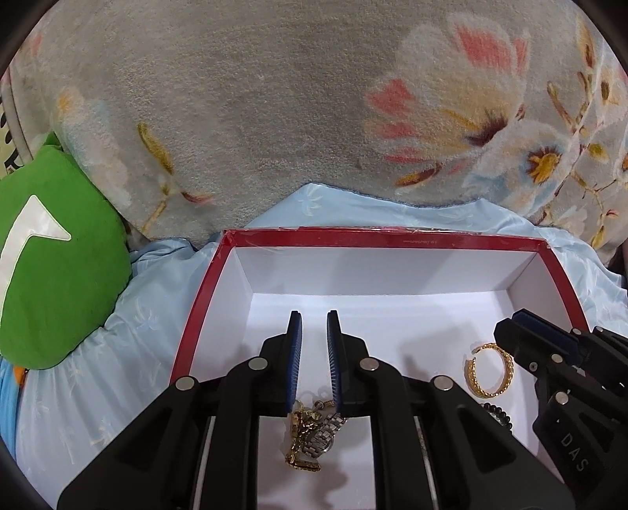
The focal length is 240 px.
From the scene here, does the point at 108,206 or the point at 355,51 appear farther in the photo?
the point at 108,206

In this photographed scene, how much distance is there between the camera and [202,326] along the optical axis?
14.9 cm

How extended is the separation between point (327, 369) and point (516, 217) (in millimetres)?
322

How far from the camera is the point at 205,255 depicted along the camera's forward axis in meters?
0.264

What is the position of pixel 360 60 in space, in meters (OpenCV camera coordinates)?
(0.038, -0.159, 0.148)

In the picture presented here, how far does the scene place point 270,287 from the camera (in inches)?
9.54

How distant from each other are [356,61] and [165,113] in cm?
18.0

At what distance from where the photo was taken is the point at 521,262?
0.637 feet

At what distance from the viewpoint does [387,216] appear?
261 millimetres

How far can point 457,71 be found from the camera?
139 millimetres

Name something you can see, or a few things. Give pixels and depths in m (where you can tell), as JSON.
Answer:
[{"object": "red box", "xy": [385, 239], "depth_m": 0.187}, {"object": "green cushion", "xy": [55, 275]}, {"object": "grey floral blanket", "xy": [314, 118], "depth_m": 0.198}]

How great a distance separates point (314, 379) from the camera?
190 millimetres

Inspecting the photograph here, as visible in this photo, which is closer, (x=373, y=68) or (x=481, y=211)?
(x=373, y=68)

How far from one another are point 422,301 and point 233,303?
18.9 centimetres

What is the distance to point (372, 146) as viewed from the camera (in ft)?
0.725

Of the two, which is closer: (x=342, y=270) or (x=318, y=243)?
(x=318, y=243)

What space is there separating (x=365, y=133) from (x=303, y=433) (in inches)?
10.49

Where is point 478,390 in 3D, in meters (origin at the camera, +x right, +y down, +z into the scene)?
(0.153, 0.127, 0.160)
